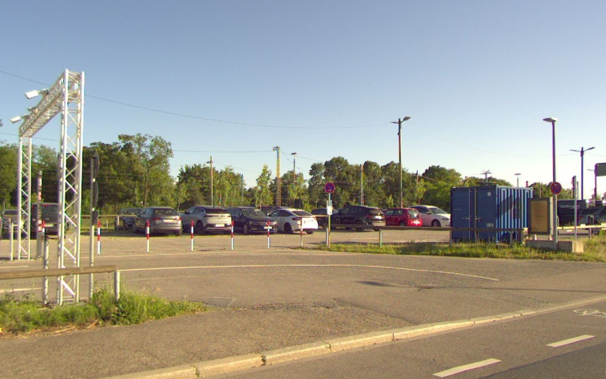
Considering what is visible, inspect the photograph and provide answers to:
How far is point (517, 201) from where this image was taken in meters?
20.0

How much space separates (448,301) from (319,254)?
249 inches

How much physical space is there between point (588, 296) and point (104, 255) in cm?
1184

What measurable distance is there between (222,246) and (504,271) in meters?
8.95

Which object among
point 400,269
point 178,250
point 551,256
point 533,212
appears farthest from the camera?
point 533,212

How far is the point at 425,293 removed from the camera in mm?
9254

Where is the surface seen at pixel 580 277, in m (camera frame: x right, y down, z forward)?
(6.84, 2.10, 12.19)

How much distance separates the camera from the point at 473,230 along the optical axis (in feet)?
65.1

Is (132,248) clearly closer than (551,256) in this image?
Yes

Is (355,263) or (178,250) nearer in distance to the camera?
(355,263)

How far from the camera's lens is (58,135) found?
23.1ft

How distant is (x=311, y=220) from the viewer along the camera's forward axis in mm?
27249

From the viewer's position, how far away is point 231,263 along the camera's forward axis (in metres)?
12.1

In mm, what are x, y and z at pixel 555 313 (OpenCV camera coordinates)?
(4077, 1946, 7947)

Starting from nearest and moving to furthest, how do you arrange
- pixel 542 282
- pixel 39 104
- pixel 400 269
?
pixel 39 104 < pixel 542 282 < pixel 400 269

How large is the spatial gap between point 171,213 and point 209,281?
14.0m

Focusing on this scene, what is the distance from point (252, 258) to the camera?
13.1 m

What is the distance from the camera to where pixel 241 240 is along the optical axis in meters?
19.1

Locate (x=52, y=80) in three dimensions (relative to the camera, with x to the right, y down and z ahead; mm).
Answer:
(-4258, -1774, 7749)

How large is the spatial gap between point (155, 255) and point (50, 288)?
5468mm

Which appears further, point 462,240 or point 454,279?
point 462,240

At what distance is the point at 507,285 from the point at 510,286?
88 millimetres

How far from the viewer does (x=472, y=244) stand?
683 inches
